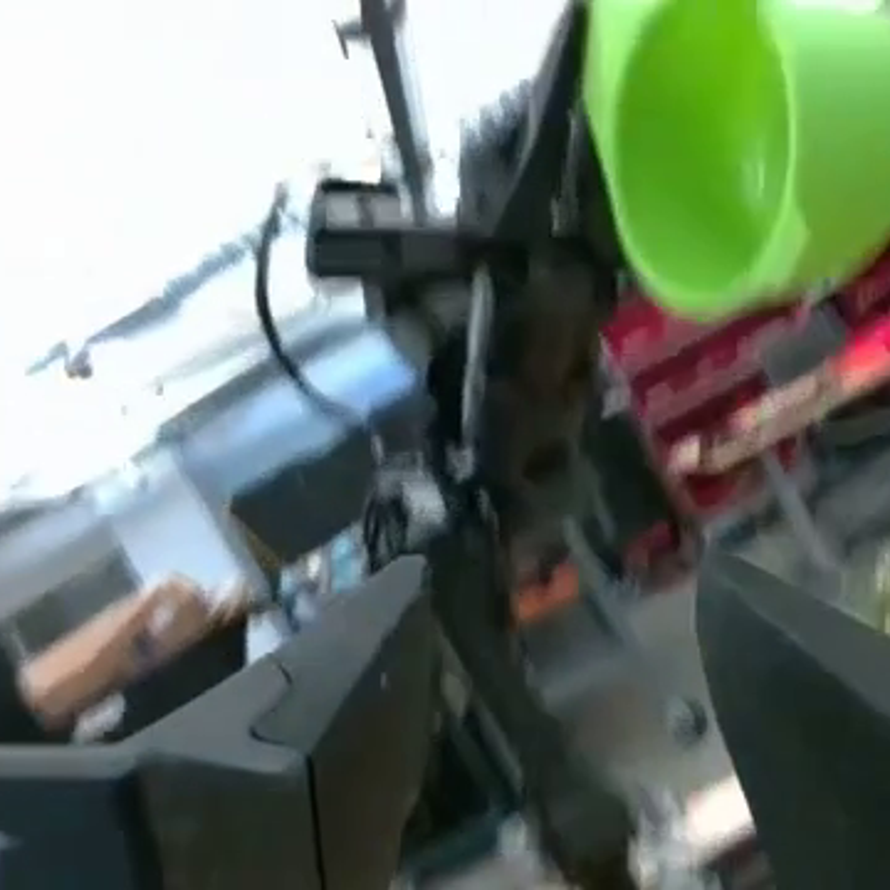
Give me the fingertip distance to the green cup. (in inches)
6.4 inches.

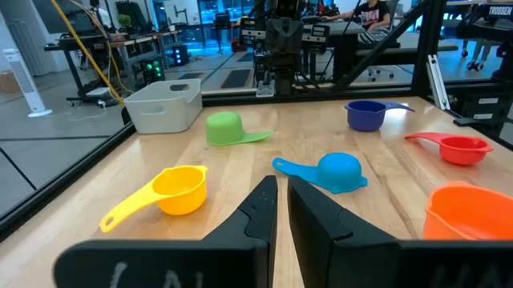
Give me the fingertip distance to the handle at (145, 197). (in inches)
10.2 inches.

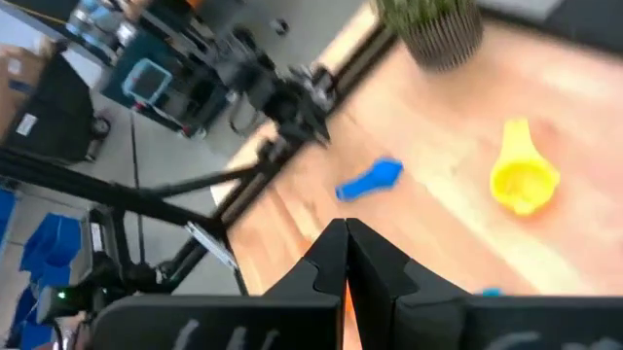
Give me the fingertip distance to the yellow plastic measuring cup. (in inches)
16.2 inches.

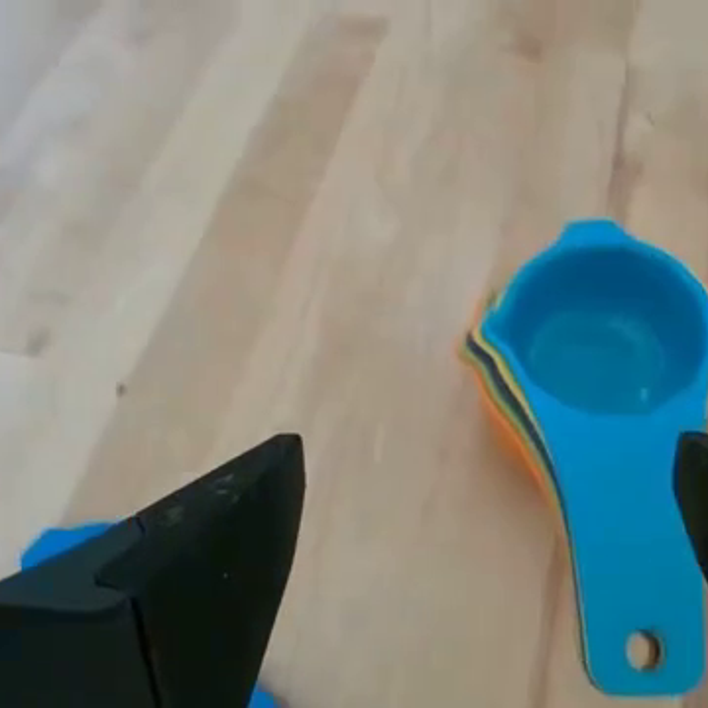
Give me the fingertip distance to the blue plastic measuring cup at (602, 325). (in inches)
4.7 inches.

